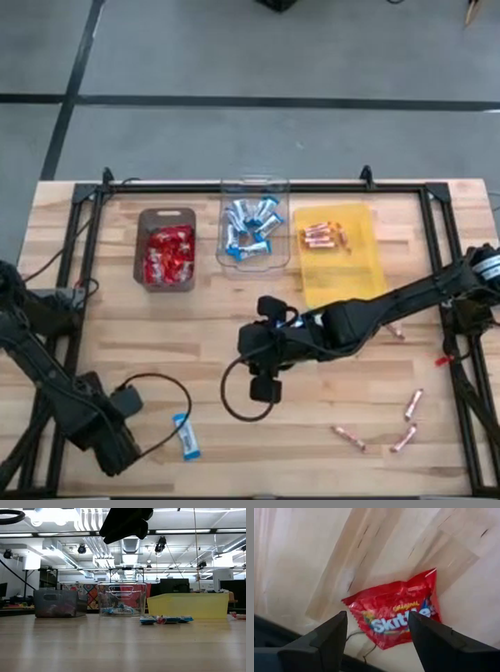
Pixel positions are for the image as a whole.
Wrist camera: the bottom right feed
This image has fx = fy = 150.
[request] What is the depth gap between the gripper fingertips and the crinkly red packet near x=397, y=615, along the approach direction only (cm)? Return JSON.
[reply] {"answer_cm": 1.3}
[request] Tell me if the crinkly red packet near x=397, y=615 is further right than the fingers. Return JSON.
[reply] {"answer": true}
